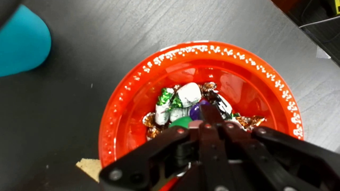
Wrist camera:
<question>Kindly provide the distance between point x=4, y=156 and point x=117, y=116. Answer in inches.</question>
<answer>6.0 inches</answer>
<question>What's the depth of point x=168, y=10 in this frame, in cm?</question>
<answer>20.4 centimeters</answer>
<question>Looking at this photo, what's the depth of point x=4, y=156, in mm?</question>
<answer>208 millimeters</answer>
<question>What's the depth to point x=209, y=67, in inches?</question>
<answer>6.7 inches</answer>
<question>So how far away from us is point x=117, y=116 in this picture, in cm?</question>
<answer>15.6 centimeters</answer>
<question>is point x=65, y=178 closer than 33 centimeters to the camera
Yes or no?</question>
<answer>yes</answer>
